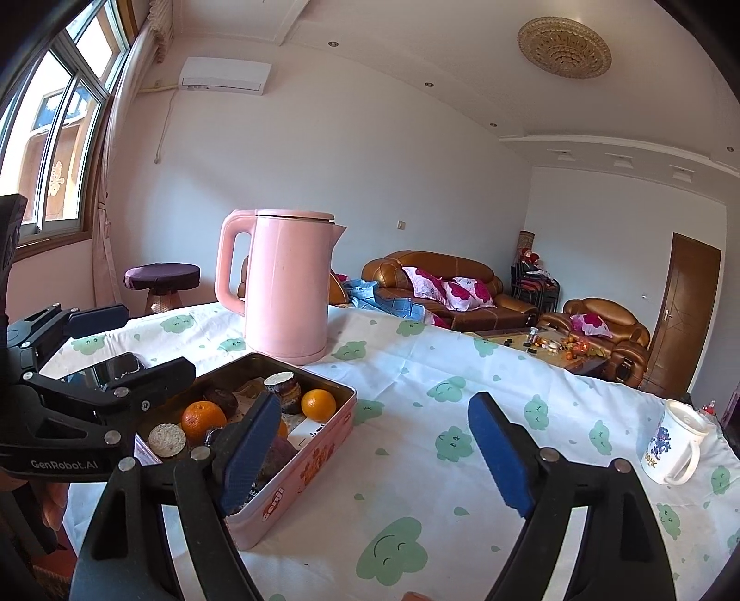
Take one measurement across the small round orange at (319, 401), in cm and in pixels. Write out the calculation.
Physical size: about 3.5 cm
Edge pixels: (311, 419), (326, 390)
Size in the image = sqrt((326 - 311)^2 + (419 - 390)^2) = 33 px
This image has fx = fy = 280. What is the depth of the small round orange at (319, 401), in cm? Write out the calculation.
Depth = focal length * physical size / size in the image = 280 * 3.5 / 33 = 29.7 cm
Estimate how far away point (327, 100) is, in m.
2.094
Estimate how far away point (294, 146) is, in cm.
213.5
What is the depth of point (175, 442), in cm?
17.4
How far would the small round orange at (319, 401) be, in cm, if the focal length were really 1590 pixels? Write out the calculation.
Depth = focal length * physical size / size in the image = 1590 * 3.5 / 33 = 168.6 cm
